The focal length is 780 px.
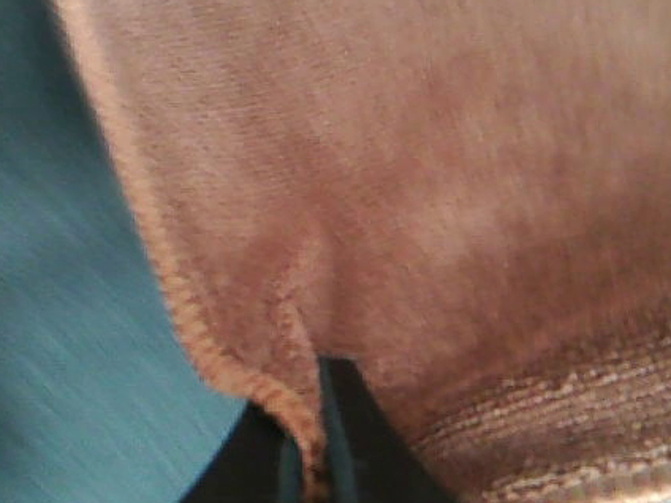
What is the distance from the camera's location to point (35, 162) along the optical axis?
17.0 centimetres

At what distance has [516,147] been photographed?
17.9 centimetres

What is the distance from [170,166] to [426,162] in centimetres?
5.7

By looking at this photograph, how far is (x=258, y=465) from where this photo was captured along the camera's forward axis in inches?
3.42

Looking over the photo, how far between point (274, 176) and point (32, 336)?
7.4cm

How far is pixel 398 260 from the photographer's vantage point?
0.179 metres

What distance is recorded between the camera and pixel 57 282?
7.24 inches

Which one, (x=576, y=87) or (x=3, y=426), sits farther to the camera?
(x=3, y=426)

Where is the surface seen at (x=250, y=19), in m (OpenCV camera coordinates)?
(-0.018, -0.048, 0.160)

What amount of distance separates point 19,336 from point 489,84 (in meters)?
0.126

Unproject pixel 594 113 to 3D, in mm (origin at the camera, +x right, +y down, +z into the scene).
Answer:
(58, -31, 179)

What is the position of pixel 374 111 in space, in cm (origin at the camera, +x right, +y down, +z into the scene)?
(0.9, -3.1, 17.0)

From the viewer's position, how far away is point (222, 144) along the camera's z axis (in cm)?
16.3

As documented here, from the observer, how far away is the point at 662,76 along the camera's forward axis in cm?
17.7

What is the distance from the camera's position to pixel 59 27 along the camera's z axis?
0.513 ft

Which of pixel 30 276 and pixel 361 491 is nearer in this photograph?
pixel 361 491

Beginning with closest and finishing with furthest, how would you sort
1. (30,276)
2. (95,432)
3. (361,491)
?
(361,491) < (30,276) < (95,432)

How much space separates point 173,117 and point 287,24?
3.1cm

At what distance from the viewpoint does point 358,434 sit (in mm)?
94

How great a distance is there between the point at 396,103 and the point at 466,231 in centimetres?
3.4

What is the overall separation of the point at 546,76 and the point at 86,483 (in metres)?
0.157

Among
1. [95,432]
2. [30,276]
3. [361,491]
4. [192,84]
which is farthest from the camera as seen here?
[95,432]

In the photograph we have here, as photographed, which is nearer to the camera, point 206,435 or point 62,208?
point 62,208
